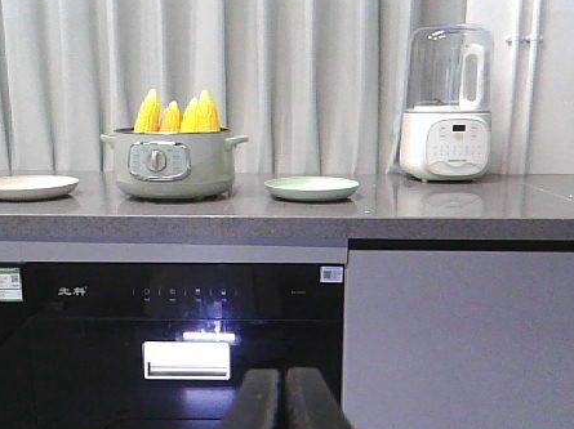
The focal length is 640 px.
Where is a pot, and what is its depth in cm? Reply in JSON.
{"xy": [160, 166], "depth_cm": 119.3}
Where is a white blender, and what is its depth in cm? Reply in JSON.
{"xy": [446, 116], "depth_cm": 148.6}
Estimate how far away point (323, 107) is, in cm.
169.0
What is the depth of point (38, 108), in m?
1.703
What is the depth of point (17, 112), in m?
1.700
